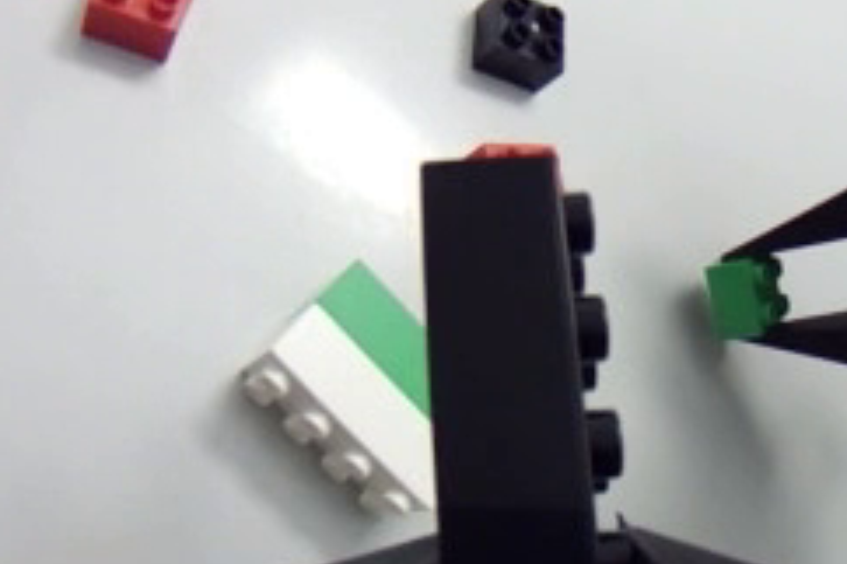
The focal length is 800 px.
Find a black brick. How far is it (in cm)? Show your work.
Pixel: (512, 362)
Opposite edges: (428, 397), (592, 388)
Apparent span = √((592 - 428)² + (397 - 388)²) = 164 px
Physical span ≈ 2.3 cm
Distance = focal length × physical span / apparent span = 800 × 2.3 / 164 = 11.2 cm
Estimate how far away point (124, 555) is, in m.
0.192
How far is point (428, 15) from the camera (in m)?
0.291
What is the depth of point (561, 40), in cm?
29.9
